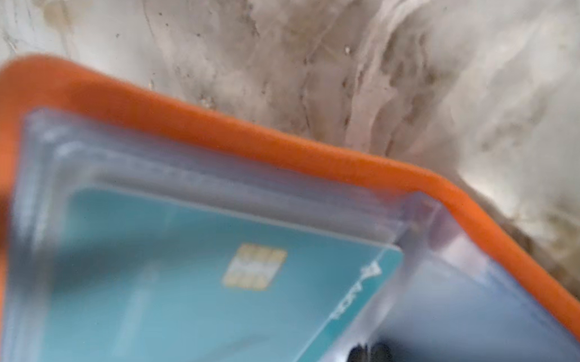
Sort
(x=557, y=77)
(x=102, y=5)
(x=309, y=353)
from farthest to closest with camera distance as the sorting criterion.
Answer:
(x=102, y=5) > (x=309, y=353) > (x=557, y=77)

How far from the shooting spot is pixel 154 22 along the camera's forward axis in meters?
0.15

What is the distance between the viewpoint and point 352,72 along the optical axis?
0.09 m

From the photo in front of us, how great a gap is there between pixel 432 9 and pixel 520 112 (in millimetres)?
27

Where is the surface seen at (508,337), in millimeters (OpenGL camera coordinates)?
(43, -29, -69)

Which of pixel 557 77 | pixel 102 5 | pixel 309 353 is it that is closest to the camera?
pixel 557 77

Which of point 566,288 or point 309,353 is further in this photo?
point 309,353

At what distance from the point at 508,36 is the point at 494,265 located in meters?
0.04

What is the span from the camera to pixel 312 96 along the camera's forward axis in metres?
0.10

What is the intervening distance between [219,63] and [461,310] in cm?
9.7

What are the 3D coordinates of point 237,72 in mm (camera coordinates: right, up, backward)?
(-15, 31, -120)

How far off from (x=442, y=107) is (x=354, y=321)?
0.05 metres

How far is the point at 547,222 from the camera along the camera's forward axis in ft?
0.21

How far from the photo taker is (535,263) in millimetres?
68

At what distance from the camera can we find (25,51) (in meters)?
0.24

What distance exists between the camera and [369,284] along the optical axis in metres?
0.08

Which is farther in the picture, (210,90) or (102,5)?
(102,5)

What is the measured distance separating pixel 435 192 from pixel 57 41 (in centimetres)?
20.2

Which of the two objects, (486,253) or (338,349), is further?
(338,349)

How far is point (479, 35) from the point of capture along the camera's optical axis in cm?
6.8

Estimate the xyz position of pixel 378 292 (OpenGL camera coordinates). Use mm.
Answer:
(21, -23, -85)

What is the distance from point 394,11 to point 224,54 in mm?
61

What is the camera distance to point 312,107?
10.2 cm
